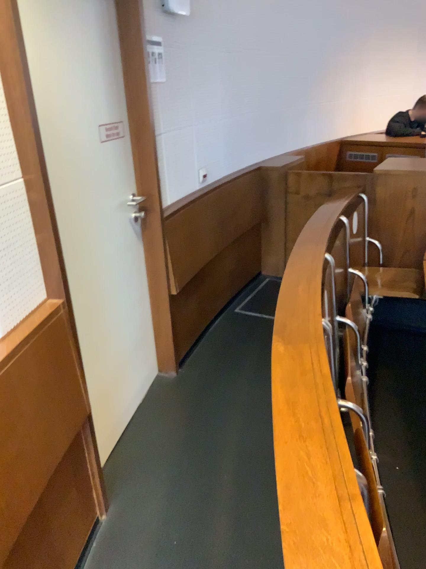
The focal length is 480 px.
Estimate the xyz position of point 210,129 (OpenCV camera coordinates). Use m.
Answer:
(-0.01, -0.93, 2.97)

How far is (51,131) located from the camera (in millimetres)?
1532

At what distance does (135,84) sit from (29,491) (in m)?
1.57

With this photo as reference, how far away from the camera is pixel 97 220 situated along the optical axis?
1913 mm

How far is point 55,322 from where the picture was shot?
54.7 inches

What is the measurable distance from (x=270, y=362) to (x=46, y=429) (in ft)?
2.12

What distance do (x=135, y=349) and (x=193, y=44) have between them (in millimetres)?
1680

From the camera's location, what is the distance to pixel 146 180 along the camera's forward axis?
2186mm

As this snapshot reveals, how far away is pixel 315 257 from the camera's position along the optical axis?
6.36ft

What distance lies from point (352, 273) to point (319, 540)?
71.7 inches

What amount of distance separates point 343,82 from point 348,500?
4.81 metres

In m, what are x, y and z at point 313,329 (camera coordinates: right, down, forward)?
(0.30, 0.15, 1.43)

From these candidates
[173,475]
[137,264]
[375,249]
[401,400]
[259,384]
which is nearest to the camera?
[173,475]

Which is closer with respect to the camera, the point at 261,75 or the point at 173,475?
the point at 173,475

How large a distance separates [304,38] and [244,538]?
383cm

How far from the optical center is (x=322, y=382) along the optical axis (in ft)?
3.83

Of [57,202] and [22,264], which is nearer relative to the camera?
[22,264]

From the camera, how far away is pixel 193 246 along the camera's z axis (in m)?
2.73

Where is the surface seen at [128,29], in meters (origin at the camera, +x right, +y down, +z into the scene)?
(-0.34, -1.00, 1.92)

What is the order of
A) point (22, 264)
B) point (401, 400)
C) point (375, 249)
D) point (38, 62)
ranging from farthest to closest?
point (375, 249) → point (401, 400) → point (38, 62) → point (22, 264)

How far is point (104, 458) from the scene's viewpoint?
2.03 meters

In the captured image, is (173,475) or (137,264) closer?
(173,475)

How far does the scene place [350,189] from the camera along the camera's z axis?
3229mm
